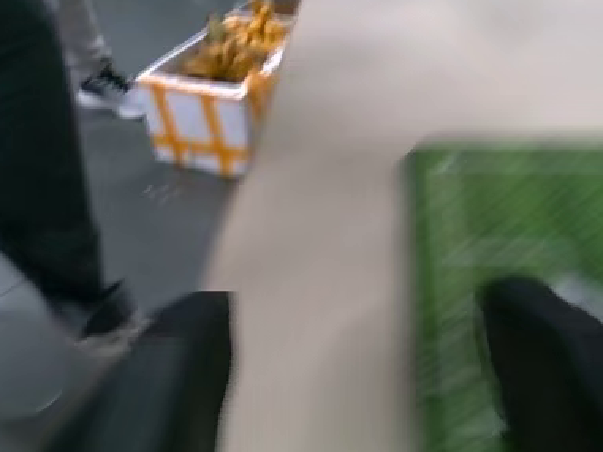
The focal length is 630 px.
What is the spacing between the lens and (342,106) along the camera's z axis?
0.28 m

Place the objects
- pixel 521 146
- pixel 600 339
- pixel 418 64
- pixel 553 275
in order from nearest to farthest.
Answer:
pixel 600 339, pixel 553 275, pixel 521 146, pixel 418 64

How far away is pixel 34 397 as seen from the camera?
0.33 meters

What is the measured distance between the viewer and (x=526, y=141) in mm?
236

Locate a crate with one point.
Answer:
(211, 111)

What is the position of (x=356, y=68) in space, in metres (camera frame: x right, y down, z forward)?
(0.027, -0.076, 0.306)

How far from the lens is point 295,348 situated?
0.18 meters

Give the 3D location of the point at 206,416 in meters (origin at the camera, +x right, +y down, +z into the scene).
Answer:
(-0.012, 0.025, 0.080)

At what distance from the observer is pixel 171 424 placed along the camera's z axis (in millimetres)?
69

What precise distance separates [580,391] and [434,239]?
13.7 centimetres

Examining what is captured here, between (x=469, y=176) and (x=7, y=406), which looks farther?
(x=7, y=406)

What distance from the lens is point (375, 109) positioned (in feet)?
0.89

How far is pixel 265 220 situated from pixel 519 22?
0.19 metres

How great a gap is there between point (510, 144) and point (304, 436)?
140mm

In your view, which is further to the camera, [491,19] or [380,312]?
[491,19]

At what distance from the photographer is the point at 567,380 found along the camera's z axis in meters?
0.07

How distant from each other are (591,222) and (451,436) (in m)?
0.09

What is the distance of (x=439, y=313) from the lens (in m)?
0.18
